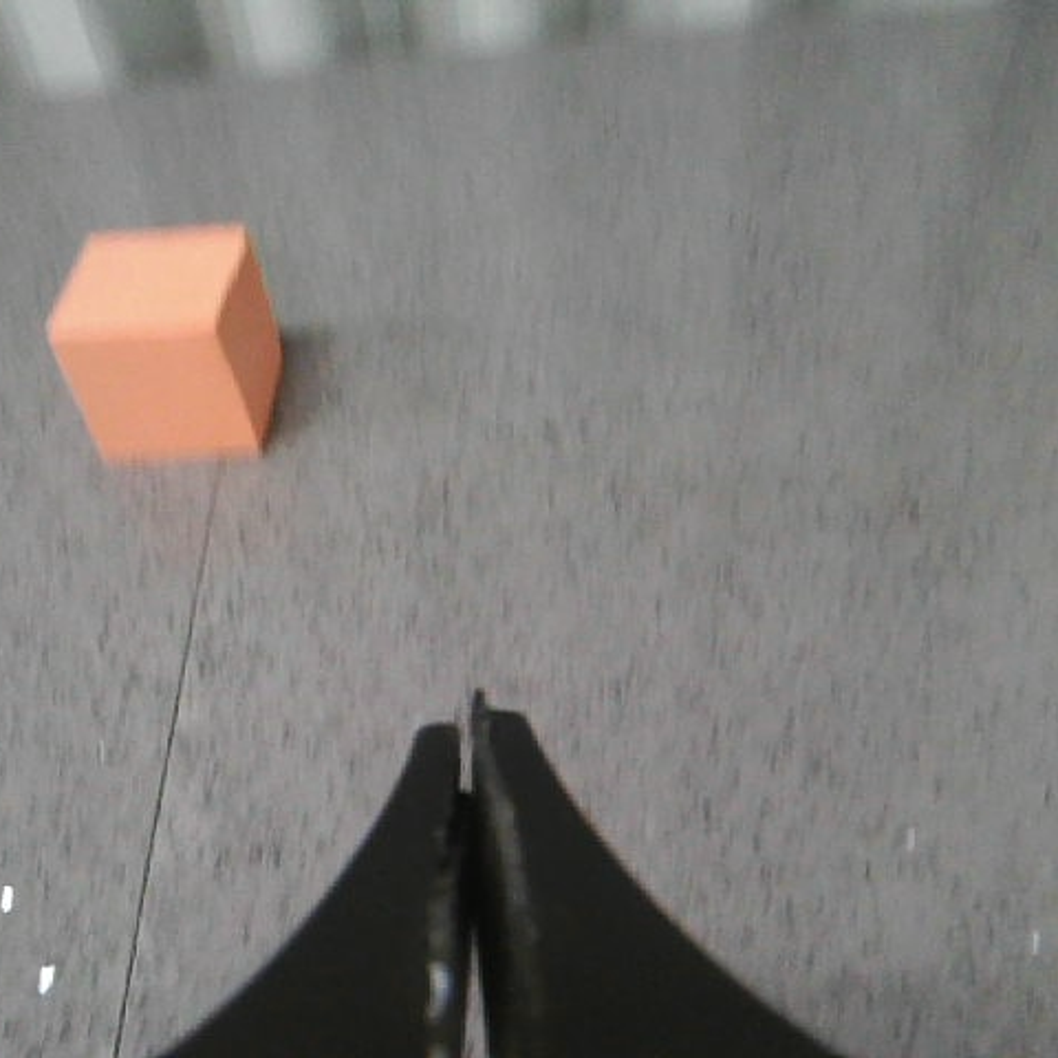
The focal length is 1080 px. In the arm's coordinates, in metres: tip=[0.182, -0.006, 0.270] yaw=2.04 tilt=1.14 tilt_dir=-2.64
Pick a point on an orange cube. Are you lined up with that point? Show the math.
Orange cube: at (164, 336)
Going straight down, the gripper lands: below the image
Error right in the image ≈ -0.111 m
Error up in the image ≈ 0.238 m
Image right, in the arm's axes = (cos(yaw), sin(yaw)) = (cos(2.04), sin(2.04)) = (-0.452, 0.892)
Image up, in the arm's axes = (-sin(yaw), cos(yaw)) = (-0.892, -0.452)
Move = error right × image right + error up × image up = -0.111 × (-0.452, 0.892) + 0.238 × (-0.892, -0.452) = (-0.162, -0.207) m
Target = tip + move = (0.182, -0.006) + (-0.162, -0.207) = (0.020, -0.213) m
Distance to move = √((-0.162)² + (-0.207)²) = 0.263 m
Lined up (within 0.02 m)? 0.263 ≥ 0.02, so no
